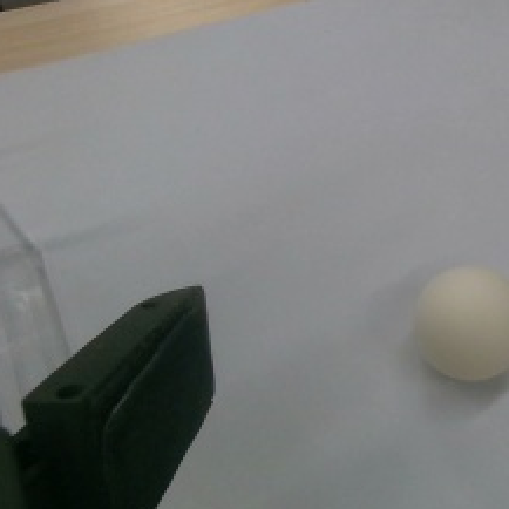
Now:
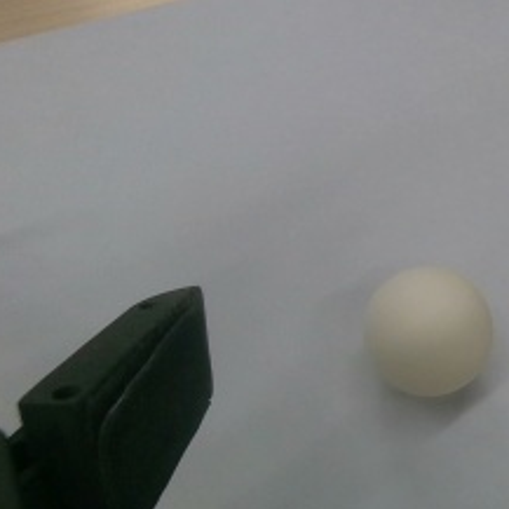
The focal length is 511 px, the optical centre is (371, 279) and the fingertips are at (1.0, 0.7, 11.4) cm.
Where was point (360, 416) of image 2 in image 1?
[405, 401]
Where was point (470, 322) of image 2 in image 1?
[506, 317]
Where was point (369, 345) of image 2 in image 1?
[416, 338]
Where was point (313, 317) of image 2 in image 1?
[361, 312]
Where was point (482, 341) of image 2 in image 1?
out of view
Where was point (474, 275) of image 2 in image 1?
out of view
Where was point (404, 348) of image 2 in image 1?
[450, 338]
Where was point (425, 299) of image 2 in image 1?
[467, 296]
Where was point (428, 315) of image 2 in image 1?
[469, 310]
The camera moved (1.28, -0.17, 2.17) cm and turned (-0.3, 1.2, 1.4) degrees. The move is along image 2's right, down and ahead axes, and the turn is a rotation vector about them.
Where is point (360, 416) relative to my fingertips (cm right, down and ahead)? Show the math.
Match in image 1: (405, 401)
Lens distortion: small
With the camera's turn undone = (405, 401) rotated by (0.3, -1.2, -1.4) degrees = (397, 397)
Shift in x = 397 - 360 = 37 px
Pixels from centre = 397 - 371 = 26 px
Depth = (focal length × move right - pixels from centre × move ahead) / shift = (511 × 1.28 - 26 × 2.17) / 37 = (654.08 - 56.42) / 37 = 597.66 / 37 = 16.2 cm
Right of the camera = (x - centre x) × depth / focal length = (360 - 371) × 16.2 / 511 = -0.3 cm
Down from the camera = (y - centre y) × depth / focal length = (416 - 279) × 16.2 / 511 = 4.3 cm
Offset = (right, down, depth) - fingertips = (-0.3, 4.3, 16.2) - (1.0, 0.7, 11.4) = (-1.3, 3.6, 4.8) cm
Would the fingertips close on that exact spot? no
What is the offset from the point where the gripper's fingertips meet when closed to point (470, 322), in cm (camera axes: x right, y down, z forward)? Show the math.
Match in image 1: (506, 317)
Lens distortion: small
With the camera's turn undone = (506, 317) rotated by (0.3, -1.2, -1.4) degrees = (495, 311)
Shift in x = 495 - 470 = 25 px
Pixels from centre = 495 - 371 = 124 px
Depth = (focal length × move right - pixels from centre × move ahead) / shift = (511 × 1.28 - 124 × 2.17) / 25 = (654.08 - 269.08) / 25 = 385 / 25 = 15.4 cm
Right of the camera = (x - centre x) × depth / focal length = (470 - 371) × 15.4 / 511 = 3.0 cm
Down from the camera = (y - centre y) × depth / focal length = (322 - 279) × 15.4 / 511 = 1.3 cm
Offset = (right, down, depth) - fingertips = (3.0, 1.3, 15.4) - (1.0, 0.7, 11.4) = (2.0, 0.6, 4.0) cm
Would the fingertips close on that exact spot? no
